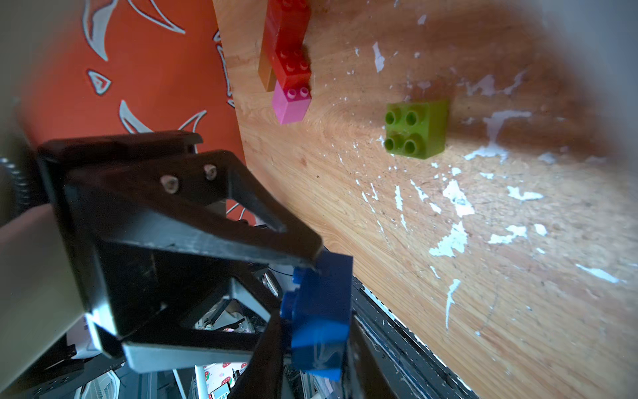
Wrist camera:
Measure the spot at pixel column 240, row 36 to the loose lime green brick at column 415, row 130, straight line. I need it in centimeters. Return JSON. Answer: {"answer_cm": 39.8}
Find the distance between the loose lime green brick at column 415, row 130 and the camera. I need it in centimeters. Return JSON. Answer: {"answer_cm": 13.8}
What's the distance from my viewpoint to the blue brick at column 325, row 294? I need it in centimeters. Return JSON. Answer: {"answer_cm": 8.6}
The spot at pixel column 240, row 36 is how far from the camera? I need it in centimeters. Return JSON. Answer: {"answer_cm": 40.2}
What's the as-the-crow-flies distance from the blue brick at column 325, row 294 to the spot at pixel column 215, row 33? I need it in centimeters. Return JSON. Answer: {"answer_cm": 64.8}
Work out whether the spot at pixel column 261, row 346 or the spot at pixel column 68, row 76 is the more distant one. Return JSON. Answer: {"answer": "spot at pixel column 68, row 76"}
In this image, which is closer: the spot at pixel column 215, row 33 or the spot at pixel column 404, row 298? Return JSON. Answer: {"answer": "spot at pixel column 404, row 298"}
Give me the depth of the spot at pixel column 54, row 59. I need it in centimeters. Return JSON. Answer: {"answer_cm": 43.8}
